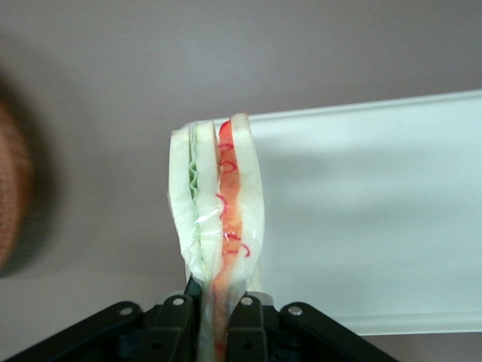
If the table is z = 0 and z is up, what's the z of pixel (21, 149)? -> 1.3 in.
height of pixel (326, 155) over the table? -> 0.0 in.
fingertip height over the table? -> 6.5 in.
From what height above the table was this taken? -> 12.1 in.
